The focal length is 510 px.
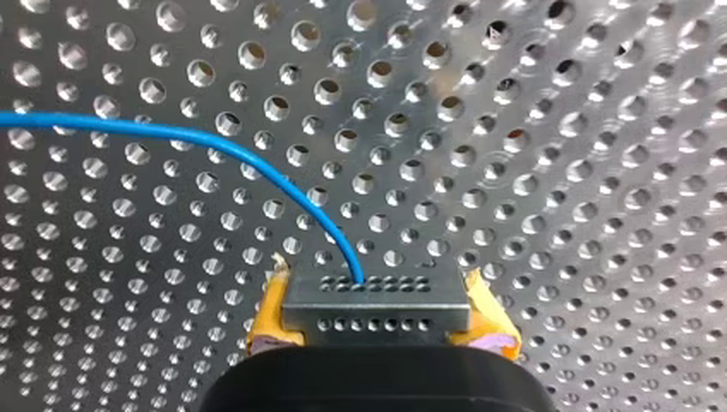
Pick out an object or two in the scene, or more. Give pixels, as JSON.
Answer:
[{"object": "thin blue cable", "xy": [170, 131]}]

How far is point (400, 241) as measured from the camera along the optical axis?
221 millimetres

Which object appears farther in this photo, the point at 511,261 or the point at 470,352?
the point at 511,261

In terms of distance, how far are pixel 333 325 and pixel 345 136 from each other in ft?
0.329

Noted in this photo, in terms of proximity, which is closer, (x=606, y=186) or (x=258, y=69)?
(x=258, y=69)

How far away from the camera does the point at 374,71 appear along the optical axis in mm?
181

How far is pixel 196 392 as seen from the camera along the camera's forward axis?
290mm

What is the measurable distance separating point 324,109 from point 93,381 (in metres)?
0.214

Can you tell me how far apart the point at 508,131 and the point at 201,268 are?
146mm

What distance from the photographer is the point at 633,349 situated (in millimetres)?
254

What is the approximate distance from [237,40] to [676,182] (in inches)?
6.75

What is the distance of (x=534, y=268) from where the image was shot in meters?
0.227

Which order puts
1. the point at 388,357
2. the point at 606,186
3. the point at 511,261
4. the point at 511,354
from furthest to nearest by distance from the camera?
the point at 511,261 > the point at 606,186 > the point at 511,354 > the point at 388,357

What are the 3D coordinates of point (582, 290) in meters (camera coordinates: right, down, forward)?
(0.097, 0.032, 0.233)

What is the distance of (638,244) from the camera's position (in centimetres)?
21.8

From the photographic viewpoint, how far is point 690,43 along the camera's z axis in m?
0.170

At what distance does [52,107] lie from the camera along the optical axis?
0.634ft

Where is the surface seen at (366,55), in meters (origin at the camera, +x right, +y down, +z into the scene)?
(0.000, -0.056, 0.177)
